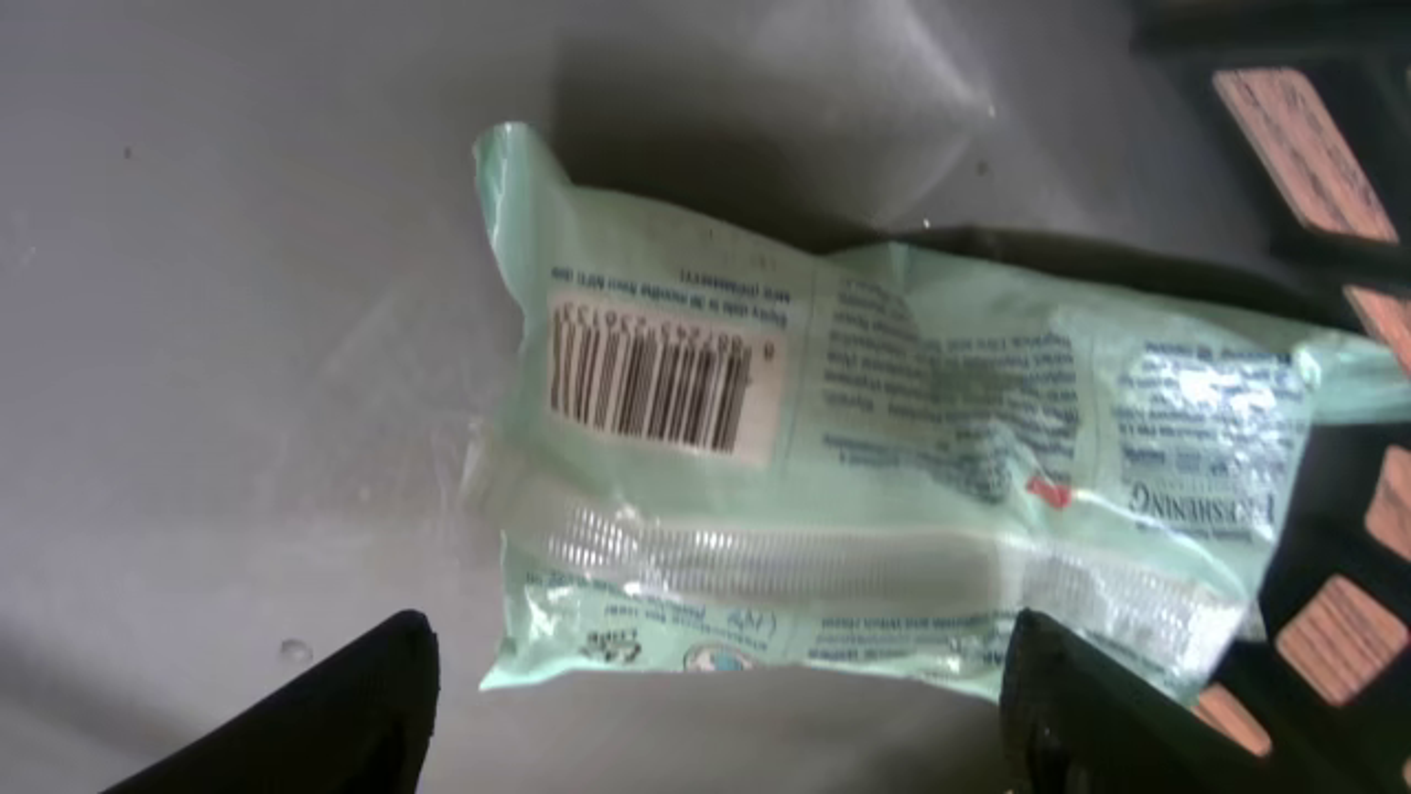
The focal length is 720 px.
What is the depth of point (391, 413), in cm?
12.4
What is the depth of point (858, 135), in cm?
10.2
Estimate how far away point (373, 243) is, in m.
0.111
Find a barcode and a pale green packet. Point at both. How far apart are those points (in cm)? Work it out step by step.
Barcode: at (664, 378), depth ~ 8.4 cm
Pale green packet: at (854, 451), depth ~ 8.8 cm
Offset in the image plane ~ 2.5 cm
Depth offset = 8.8 - 8.4 = 0.4 cm
Distance = sqrt(offset in the image plane**2 + depth offset**2) = sqrt(2.5**2 + 0.4**2) = 2.5 cm
